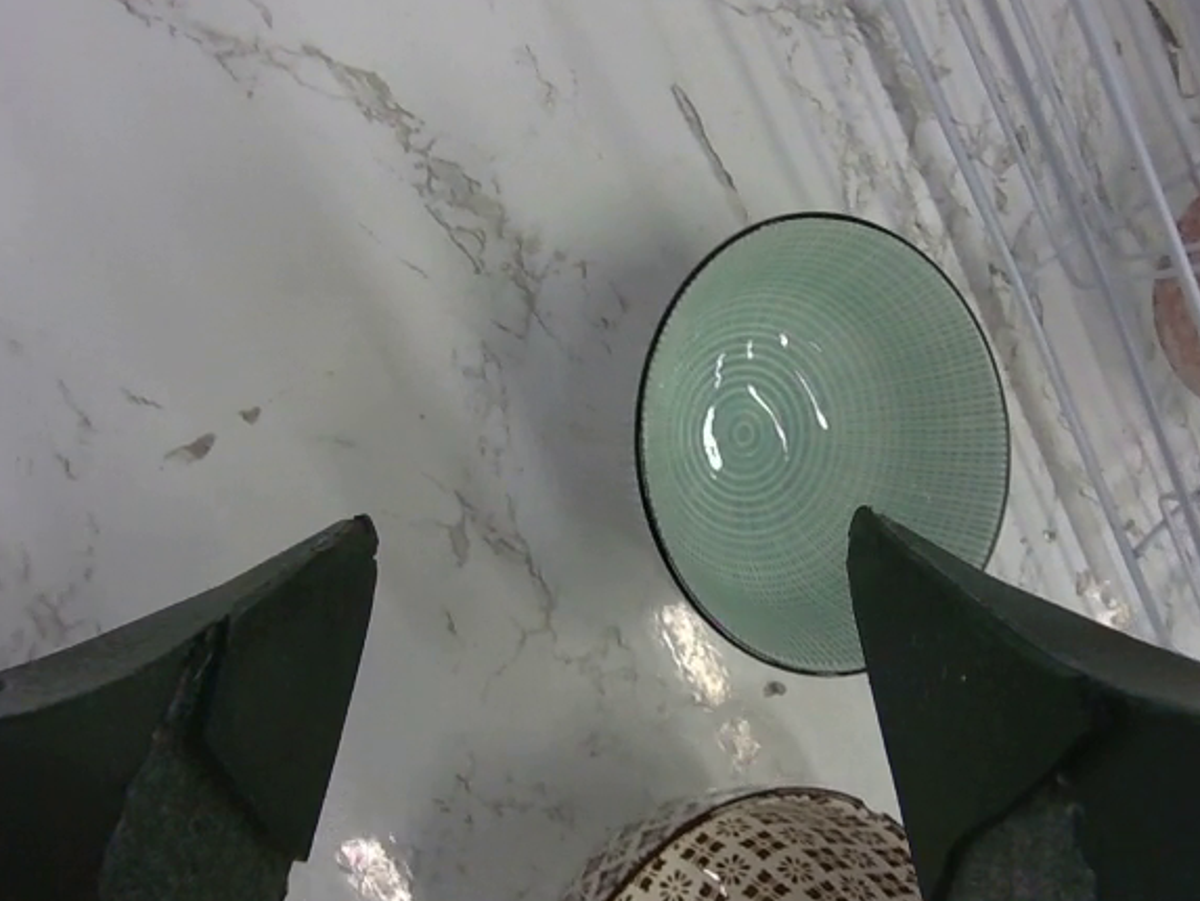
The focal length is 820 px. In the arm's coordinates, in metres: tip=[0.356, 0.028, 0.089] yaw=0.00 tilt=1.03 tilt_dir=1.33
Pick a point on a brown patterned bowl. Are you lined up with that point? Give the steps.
Brown patterned bowl: pixel (790, 860)
Where the gripper would land if lowered straight down: (506, 530)
Error right in the picture ~ 0.053 m
Error up in the picture ~ -0.075 m
Picture right, in the arm's axes = (cos(yaw), sin(yaw)) = (cos(0.00), sin(0.00)) = (1.000, 0.000)
Picture up, in the arm's axes = (-sin(yaw), cos(yaw)) = (0.000, 1.000)
Move = error right * picture right + error up * picture up = 0.053 * (1.000, 0.000) + (-0.075) * (0.000, 1.000) = (0.053, -0.075) m
Goal = tip + move = (0.356, 0.028) + (0.053, -0.075) = (0.409, -0.047) m
Distance to move = sqrt(0.053**2 + (-0.075)**2) = 0.092 m
Lined up (within 0.02 m)? 0.092 >= 0.02, so no
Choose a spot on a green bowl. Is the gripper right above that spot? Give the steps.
Green bowl: pixel (819, 386)
Where the gripper would land if lowered straight down: (506, 530)
Error right in the picture ~ 0.092 m
Error up in the picture ~ 0.042 m
Picture right, in the arm's axes = (cos(yaw), sin(yaw)) = (cos(0.00), sin(0.00)) = (1.000, 0.000)
Picture up, in the arm's axes = (-sin(yaw), cos(yaw)) = (0.000, 1.000)
Move = error right * picture right + error up * picture up = 0.092 * (1.000, 0.000) + 0.042 * (0.000, 1.000) = (0.092, 0.042) m
Goal = tip + move = (0.356, 0.028) + (0.092, 0.042) = (0.448, 0.070) m
Distance to move = sqrt(0.092**2 + 0.042**2) = 0.101 m
Lined up (within 0.02 m)? 0.101 >= 0.02, so no
